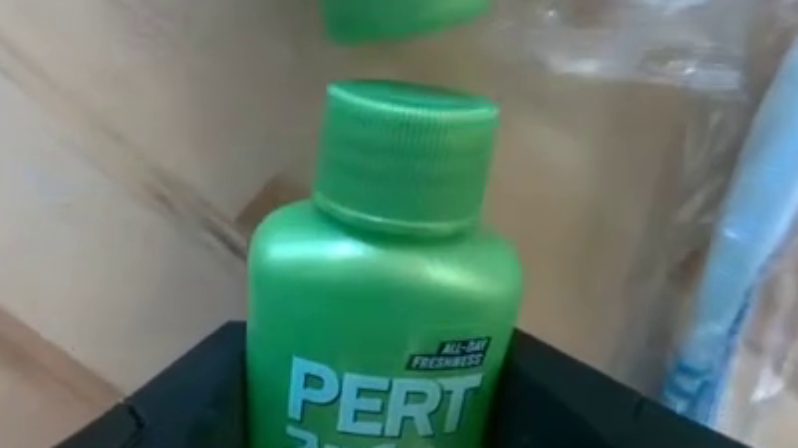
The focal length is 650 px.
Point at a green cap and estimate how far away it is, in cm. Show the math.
Pixel: (406, 132)
Edge pixels: (321, 146), (487, 171)
Apparent size = sqrt((487 - 321)^2 + (171 - 146)^2) = 168 px
Physical size ≈ 2.1 cm
Depth = focal length * physical size / apparent size = 650 * 2.1 / 168 = 8.1 cm
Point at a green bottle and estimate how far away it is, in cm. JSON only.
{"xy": [385, 281], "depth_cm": 7.7}
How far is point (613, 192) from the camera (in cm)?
10.6
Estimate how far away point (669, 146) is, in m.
0.10
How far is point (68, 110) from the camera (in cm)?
10.8
